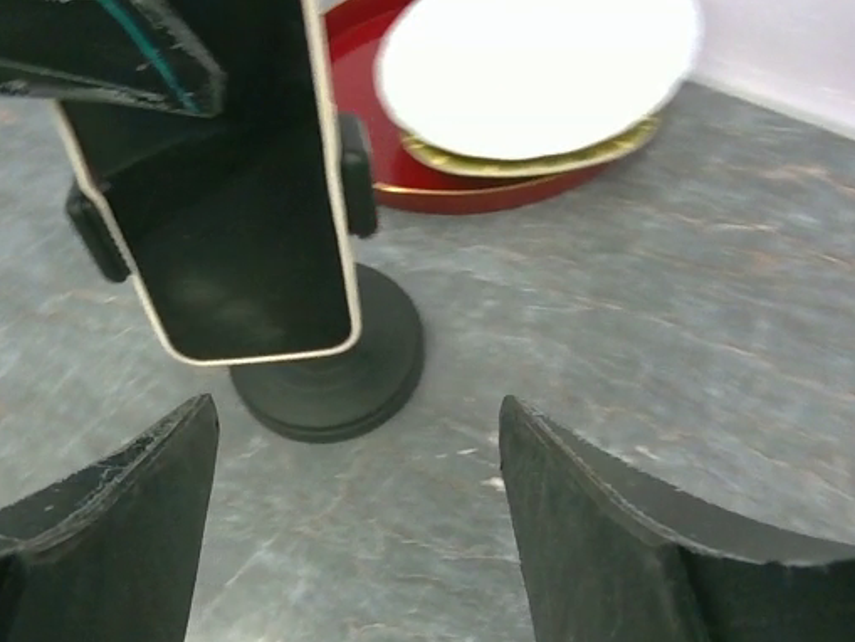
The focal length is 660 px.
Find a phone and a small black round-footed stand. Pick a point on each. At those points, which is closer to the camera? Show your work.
Phone: pixel (220, 209), depth ≈ 20.2 cm
Small black round-footed stand: pixel (328, 399), depth ≈ 35.1 cm
Comparison: 20.2 < 35.1
Answer: phone
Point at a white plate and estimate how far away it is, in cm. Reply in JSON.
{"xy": [541, 52], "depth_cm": 47.3}
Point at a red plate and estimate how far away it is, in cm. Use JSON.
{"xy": [410, 187], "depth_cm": 45.6}
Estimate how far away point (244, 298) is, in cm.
22.9
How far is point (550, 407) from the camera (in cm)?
34.9
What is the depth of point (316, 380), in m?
0.357
